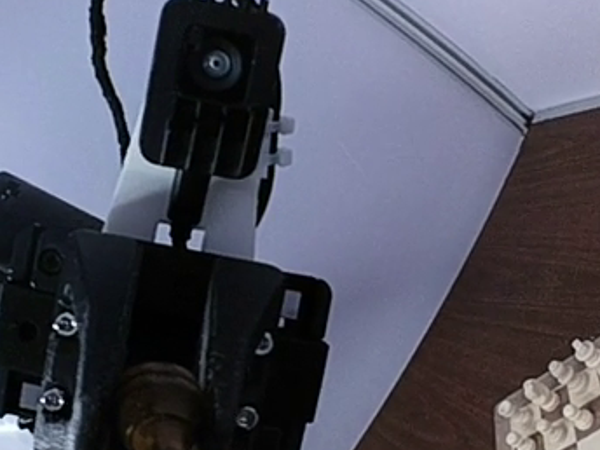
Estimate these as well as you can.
Point (x=327, y=187) is how far from the camera? Answer in cm.
77.4
Taking 29 cm as the threshold, is point (x=178, y=255) beyond it from the camera? Return a boolean.
false
How far are point (x=260, y=89) and point (x=327, y=187) from each other? Answer in cm.
61.5
If you measured straight from point (x=459, y=358) to point (x=178, y=255) with a ruler, what would you get? Answer in cm.
56.4
camera to point (x=260, y=89) distance pls
Answer in cm.
16.2
Point (x=175, y=28) vs point (x=227, y=192): is the first one farther from the camera? Return a boolean.
false
What is the distance between the camera and point (x=522, y=208)? Answer in cm.
72.0
depth from camera for point (x=459, y=358)
Answer in cm.
66.0
